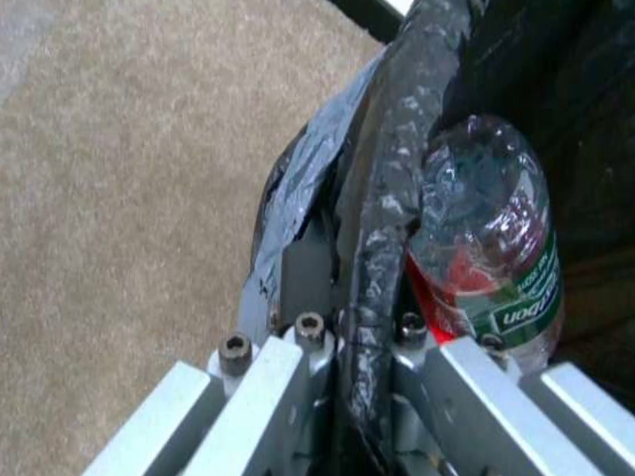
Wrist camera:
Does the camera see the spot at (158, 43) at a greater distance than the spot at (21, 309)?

yes

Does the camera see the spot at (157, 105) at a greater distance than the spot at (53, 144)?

yes

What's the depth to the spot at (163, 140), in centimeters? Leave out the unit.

44

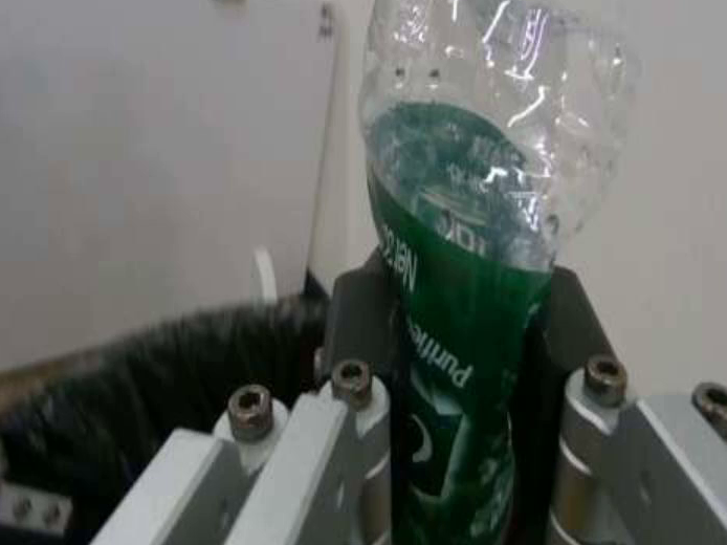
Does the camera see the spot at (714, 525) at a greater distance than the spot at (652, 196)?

no

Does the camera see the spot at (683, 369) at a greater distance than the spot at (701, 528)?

yes

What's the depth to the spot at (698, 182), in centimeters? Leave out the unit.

43

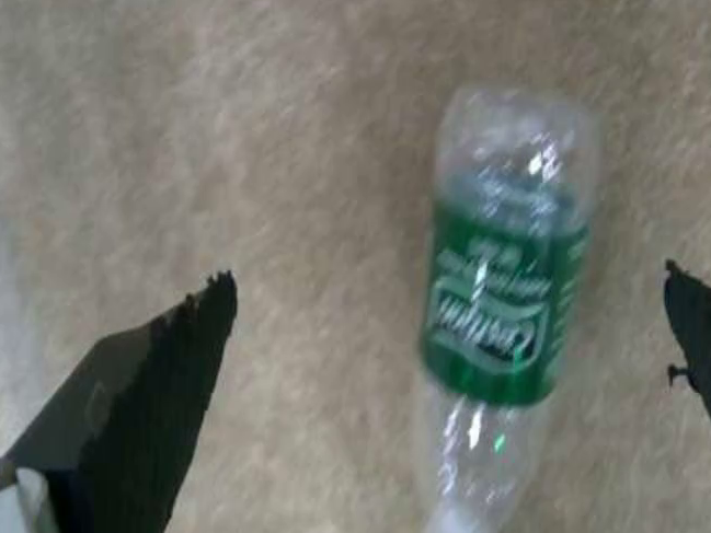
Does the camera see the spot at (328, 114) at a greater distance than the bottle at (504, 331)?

yes

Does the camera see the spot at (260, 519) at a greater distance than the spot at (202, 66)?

yes

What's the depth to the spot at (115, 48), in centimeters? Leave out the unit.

32

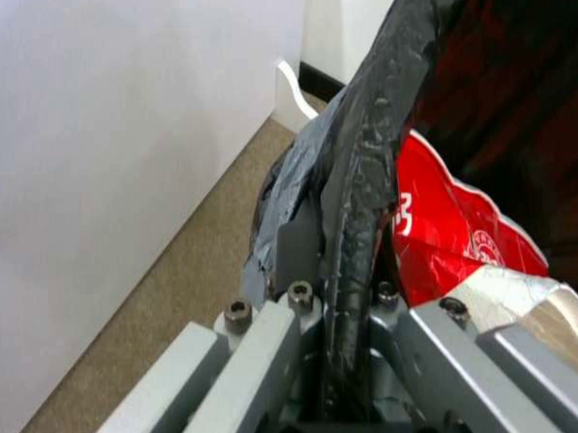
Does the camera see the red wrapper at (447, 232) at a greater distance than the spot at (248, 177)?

no

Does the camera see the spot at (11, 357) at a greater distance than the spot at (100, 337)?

no

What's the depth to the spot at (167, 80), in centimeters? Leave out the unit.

40

